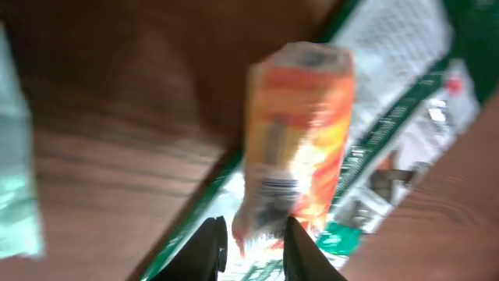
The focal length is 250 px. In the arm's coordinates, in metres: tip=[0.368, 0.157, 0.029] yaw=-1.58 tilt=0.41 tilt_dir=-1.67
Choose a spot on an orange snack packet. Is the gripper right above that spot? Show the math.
Orange snack packet: pixel (296, 133)
Going straight down, the gripper lands at: (246, 232)
Error right in the picture ≈ 0.015 m
Error up in the picture ≈ 0.040 m
Picture right, in the arm's axes = (cos(yaw), sin(yaw)) = (cos(-1.58), sin(-1.58)) = (-0.009, -1.000)
Picture up, in the arm's axes = (-sin(yaw), cos(yaw)) = (1.000, -0.009)
Move = error right × picture right + error up × picture up = 0.015 × (-0.009, -1.000) + 0.040 × (1.000, -0.009) = (0.040, -0.015) m
Goal = tip + move = (0.368, 0.157) + (0.040, -0.015) = (0.408, 0.142) m
Distance to move = √(0.040² + (-0.015)²) = 0.043 m
Lined up (within 0.02 m)? 0.043 ≥ 0.02, so no
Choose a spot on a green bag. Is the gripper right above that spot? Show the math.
Green bag: pixel (405, 70)
Going straight down, the gripper lands at: (246, 232)
Error right in the picture ≈ 0.100 m
Error up in the picture ≈ 0.048 m
Picture right, in the arm's axes = (cos(yaw), sin(yaw)) = (cos(-1.58), sin(-1.58)) = (-0.009, -1.000)
Picture up, in the arm's axes = (-sin(yaw), cos(yaw)) = (1.000, -0.009)
Move = error right × picture right + error up × picture up = 0.100 × (-0.009, -1.000) + 0.048 × (1.000, -0.009) = (0.047, -0.100) m
Goal = tip + move = (0.368, 0.157) + (0.047, -0.100) = (0.415, 0.057) m
Distance to move = √(0.047² + (-0.100)²) = 0.110 m
Lined up (within 0.02 m)? 0.110 ≥ 0.02, so no
